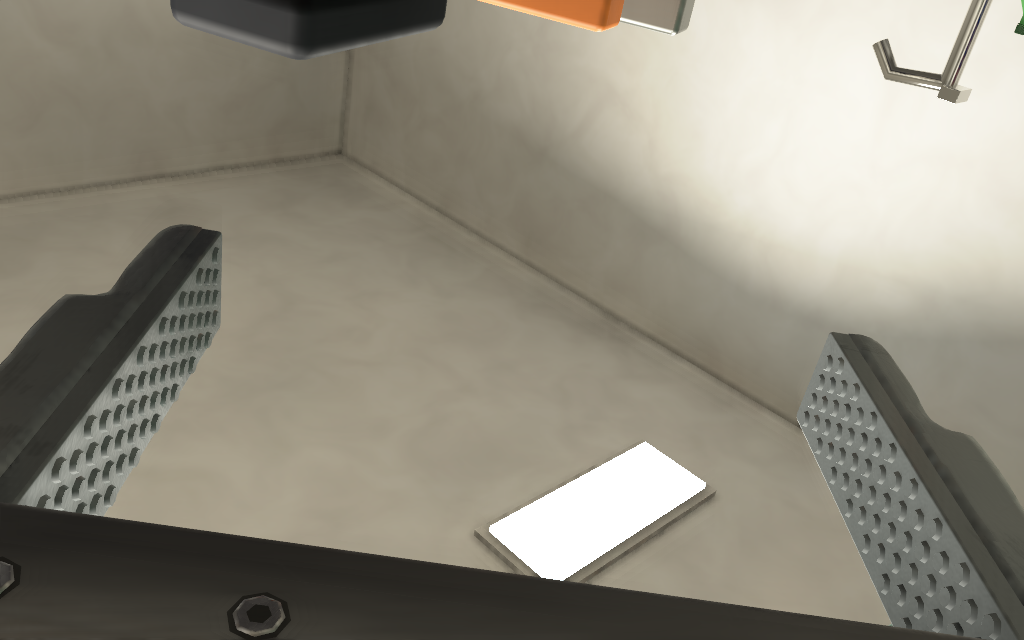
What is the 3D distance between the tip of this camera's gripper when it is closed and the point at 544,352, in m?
4.62

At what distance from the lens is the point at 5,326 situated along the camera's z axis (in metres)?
4.15

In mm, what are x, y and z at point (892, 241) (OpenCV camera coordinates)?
(1712, -353, 3985)

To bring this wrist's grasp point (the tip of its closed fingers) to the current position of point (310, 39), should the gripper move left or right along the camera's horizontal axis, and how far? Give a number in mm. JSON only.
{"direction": "left", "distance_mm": 31}

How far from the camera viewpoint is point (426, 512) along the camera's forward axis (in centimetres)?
354.1

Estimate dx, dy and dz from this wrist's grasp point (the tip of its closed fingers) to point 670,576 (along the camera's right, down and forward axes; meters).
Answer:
(0.617, 1.001, 3.297)

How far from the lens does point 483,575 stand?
0.253 ft

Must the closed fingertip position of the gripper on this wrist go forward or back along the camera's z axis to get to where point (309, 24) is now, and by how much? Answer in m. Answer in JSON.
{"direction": "back", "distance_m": 0.038}

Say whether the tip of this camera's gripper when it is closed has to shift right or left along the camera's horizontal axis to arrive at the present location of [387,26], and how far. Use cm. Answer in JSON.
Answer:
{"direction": "left", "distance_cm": 2.3}

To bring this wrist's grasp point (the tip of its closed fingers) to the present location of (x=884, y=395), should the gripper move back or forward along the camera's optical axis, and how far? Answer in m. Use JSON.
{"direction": "back", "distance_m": 0.019}

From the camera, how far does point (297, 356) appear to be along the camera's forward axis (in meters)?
4.34

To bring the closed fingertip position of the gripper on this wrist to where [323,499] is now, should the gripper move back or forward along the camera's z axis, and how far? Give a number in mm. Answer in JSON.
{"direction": "forward", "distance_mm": 3341}

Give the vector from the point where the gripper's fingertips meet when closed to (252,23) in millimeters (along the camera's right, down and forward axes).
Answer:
(-40, -45, -36)

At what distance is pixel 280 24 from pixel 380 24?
2.1 cm

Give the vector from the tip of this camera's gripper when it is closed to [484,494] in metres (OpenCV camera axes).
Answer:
(-0.117, 0.726, 3.530)

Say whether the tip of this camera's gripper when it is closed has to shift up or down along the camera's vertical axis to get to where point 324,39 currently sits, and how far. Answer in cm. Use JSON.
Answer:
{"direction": "up", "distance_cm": 4.3}

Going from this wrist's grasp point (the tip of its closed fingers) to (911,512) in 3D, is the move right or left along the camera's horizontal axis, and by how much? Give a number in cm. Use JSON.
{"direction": "right", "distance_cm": 5.5}

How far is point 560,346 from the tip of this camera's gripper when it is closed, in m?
4.71

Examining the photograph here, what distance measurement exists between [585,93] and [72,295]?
5.08m
